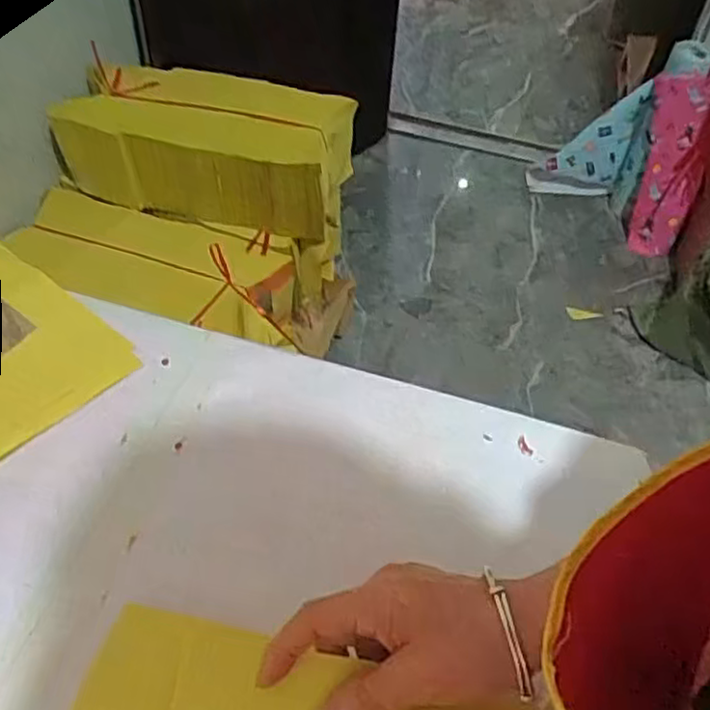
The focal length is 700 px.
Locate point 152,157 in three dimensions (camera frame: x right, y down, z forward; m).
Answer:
(-0.347, -0.339, 1.203)

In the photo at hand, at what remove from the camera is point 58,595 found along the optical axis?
392mm

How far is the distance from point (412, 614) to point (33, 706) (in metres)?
0.201

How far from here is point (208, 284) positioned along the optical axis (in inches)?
47.94

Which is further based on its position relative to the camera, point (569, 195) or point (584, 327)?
point (569, 195)

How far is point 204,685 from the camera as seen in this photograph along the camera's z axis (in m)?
0.333

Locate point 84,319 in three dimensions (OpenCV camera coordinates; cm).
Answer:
(-20.0, -2.6, 51.9)

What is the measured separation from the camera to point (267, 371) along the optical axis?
0.502 metres

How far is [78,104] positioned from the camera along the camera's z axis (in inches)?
45.61

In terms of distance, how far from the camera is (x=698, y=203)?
76.10 inches

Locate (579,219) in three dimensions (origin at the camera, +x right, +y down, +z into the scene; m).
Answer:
(0.689, -0.417, 2.153)

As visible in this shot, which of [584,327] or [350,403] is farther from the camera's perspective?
[584,327]

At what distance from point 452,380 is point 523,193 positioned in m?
0.803

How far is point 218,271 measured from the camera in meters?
1.219

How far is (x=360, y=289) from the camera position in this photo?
179.0cm

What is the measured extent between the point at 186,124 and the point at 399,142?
3.953 feet

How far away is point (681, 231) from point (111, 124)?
1570 mm

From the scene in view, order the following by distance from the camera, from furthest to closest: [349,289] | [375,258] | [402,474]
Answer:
[375,258], [349,289], [402,474]

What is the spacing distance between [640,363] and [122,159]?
1.283 meters

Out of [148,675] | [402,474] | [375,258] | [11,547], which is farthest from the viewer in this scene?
[375,258]

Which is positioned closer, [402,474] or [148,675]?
[148,675]

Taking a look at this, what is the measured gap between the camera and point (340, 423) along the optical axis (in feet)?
1.583

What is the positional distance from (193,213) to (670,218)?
135.7 cm
